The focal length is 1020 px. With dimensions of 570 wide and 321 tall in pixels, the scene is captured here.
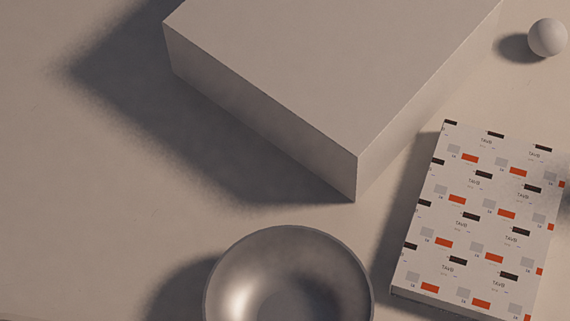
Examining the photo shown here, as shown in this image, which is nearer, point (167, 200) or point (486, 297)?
point (486, 297)

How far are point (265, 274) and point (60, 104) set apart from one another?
31.0 centimetres

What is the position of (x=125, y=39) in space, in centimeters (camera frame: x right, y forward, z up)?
(-18.3, 116.1, 13.8)

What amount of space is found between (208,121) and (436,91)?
0.246m

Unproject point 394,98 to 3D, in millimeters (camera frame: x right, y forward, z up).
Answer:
(107, 998, 61)

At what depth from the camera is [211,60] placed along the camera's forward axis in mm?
1038

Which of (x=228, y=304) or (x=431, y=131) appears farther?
(x=431, y=131)

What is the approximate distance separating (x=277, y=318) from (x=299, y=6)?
322mm

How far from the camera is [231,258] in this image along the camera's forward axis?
0.982m

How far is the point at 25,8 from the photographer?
1.188 m

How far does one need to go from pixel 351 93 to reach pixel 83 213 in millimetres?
304

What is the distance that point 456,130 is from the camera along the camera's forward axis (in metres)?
1.057

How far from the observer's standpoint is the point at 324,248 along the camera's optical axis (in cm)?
99.1

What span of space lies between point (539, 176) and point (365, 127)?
0.190 meters

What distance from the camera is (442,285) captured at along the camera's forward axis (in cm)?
97.3

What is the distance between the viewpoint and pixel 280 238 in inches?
39.13

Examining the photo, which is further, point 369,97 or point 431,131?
point 431,131

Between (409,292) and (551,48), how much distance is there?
0.322 m

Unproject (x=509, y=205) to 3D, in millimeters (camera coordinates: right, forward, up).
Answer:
(223, 1013, -45)

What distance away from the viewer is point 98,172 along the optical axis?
3.533ft

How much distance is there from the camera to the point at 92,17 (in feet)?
3.865
